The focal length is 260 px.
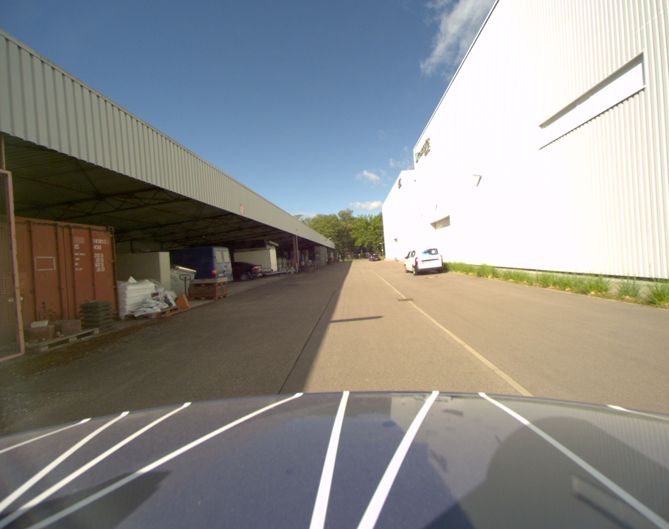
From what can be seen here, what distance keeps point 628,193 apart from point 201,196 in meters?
14.4

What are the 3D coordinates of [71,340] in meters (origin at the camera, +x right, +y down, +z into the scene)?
(-5.36, 1.55, 5.72)

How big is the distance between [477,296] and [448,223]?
58.1ft

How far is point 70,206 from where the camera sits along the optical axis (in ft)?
42.1

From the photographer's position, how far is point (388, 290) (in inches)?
497

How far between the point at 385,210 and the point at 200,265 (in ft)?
200

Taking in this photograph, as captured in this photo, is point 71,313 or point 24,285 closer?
point 24,285

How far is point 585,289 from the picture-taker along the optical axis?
6877 mm

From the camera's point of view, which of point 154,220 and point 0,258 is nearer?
point 0,258

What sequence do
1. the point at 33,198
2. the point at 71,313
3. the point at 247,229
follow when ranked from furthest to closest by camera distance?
the point at 247,229 > the point at 33,198 > the point at 71,313

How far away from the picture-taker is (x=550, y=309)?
6509mm

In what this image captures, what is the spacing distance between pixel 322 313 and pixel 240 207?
8.66m

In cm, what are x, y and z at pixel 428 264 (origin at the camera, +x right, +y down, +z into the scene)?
(583, 0, 1598)

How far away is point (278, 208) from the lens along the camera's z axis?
20.7 m

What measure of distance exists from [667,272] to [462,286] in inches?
232

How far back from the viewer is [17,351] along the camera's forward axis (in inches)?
192

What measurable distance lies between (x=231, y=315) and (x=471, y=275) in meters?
11.8

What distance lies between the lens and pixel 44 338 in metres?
5.31

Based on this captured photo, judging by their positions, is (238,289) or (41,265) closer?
(41,265)

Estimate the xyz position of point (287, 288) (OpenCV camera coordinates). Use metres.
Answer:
(-2.52, 1.31, 14.52)

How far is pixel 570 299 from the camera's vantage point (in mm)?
7144

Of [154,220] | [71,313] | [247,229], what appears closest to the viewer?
[71,313]

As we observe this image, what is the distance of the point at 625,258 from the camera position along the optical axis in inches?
310
